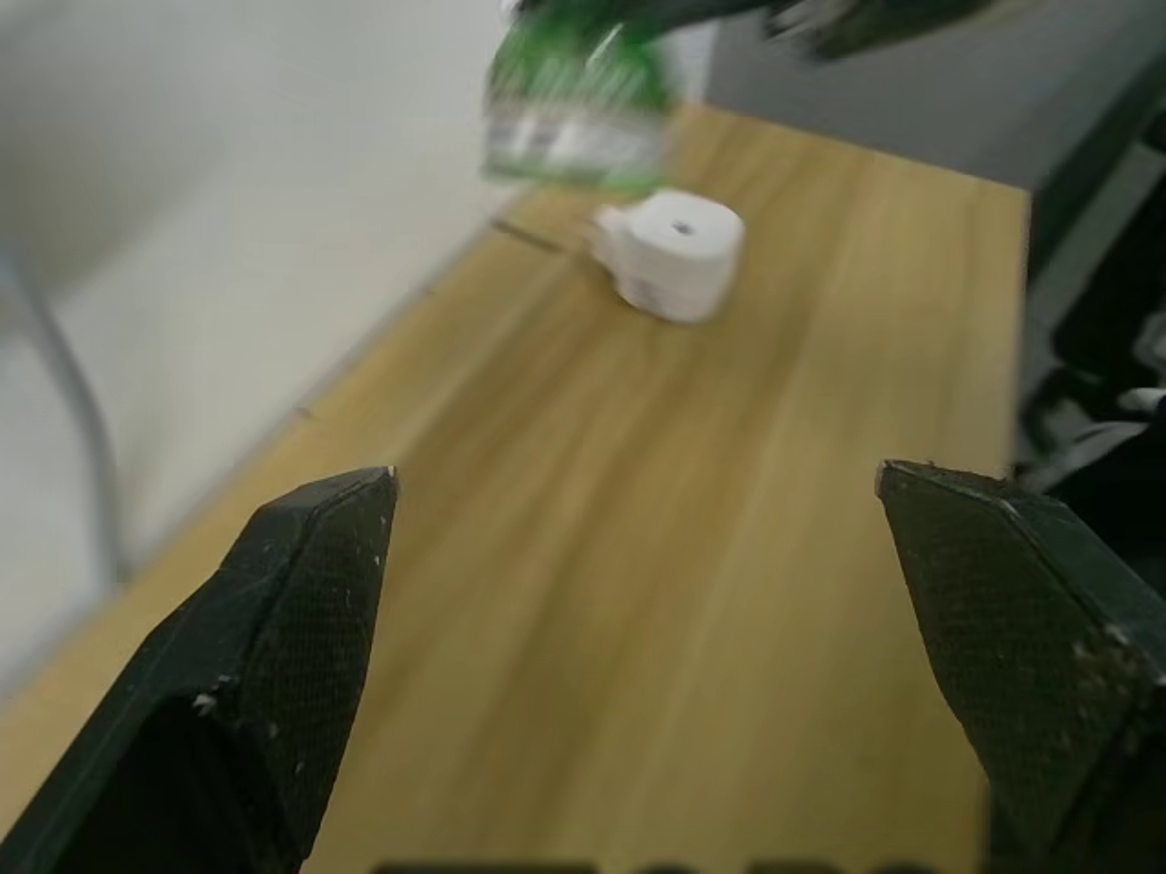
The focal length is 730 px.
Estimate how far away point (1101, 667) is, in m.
0.061
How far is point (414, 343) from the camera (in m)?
0.386
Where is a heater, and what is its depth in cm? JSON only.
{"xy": [669, 252], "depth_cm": 37.5}
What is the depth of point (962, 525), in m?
0.083
